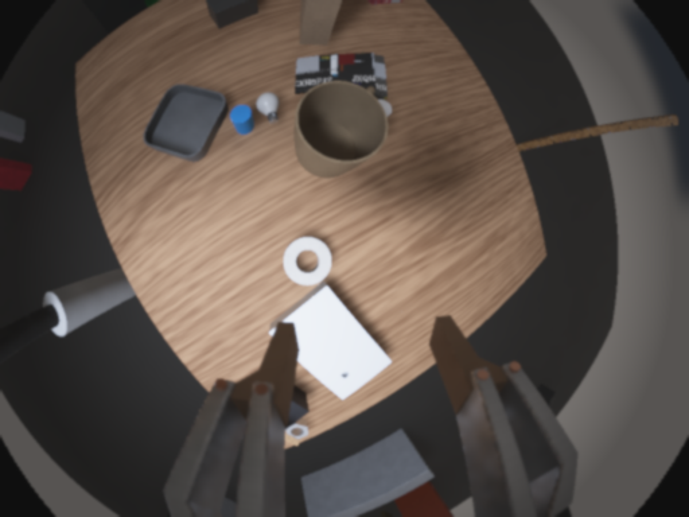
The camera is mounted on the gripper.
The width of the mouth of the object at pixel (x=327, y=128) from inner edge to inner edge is 94mm.
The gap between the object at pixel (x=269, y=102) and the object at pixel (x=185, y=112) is 44mm.
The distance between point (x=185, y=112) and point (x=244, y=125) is 116mm.
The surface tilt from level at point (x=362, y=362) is 0°.
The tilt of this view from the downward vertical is 16°.
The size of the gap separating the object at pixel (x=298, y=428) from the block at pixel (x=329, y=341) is 91mm.
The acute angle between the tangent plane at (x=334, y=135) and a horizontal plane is 0°.
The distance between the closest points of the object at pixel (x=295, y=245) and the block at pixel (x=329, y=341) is 7mm.
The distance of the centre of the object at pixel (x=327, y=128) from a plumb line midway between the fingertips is 164mm.
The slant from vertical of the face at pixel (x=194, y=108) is 90°.
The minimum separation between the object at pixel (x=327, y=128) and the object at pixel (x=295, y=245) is 83mm.
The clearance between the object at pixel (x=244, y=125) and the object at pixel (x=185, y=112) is 21mm.
